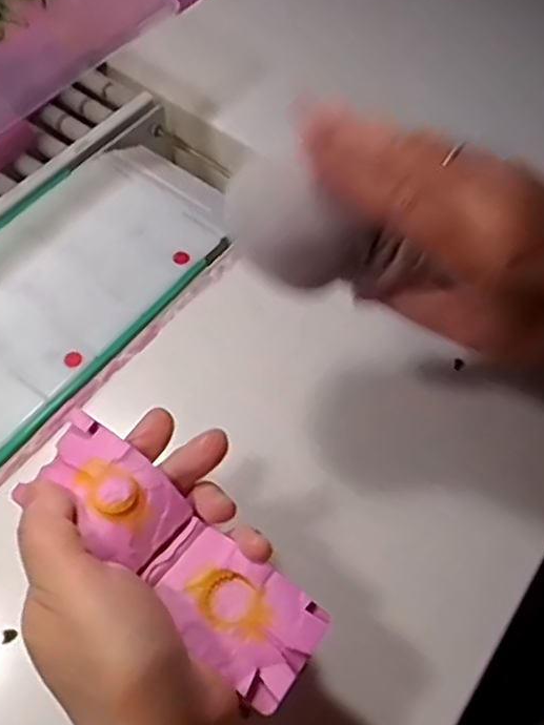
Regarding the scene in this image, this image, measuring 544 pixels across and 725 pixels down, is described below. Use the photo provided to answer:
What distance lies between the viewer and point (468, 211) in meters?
0.261

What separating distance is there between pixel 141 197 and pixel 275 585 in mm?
281

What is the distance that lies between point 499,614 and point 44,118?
0.441m

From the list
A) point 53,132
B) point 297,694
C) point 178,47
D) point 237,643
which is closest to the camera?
point 237,643

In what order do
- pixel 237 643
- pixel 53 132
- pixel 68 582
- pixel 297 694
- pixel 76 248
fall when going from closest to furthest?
pixel 68 582 → pixel 237 643 → pixel 297 694 → pixel 76 248 → pixel 53 132

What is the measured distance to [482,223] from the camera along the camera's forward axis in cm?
26.2

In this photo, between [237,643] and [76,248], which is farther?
[76,248]

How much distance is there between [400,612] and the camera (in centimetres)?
34.3

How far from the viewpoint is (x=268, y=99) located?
56.8cm

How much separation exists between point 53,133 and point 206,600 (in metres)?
0.365

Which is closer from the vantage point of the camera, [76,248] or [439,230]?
[439,230]

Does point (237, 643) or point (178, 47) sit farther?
point (178, 47)

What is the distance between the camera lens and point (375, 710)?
0.320 m

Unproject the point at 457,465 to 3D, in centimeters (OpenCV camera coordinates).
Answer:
(10.6, 5.9, 38.6)

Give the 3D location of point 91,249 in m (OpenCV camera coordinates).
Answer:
(-0.113, -0.071, 0.430)

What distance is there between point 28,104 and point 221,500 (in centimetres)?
35.1

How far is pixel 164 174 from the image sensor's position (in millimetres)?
480

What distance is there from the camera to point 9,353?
1.287 feet

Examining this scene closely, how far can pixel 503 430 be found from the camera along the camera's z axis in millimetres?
395

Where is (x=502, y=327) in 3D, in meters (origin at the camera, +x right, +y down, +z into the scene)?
(0.095, -0.015, 0.278)

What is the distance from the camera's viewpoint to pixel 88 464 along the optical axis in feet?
0.943

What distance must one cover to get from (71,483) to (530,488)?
0.248m

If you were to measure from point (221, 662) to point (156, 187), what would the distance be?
313mm
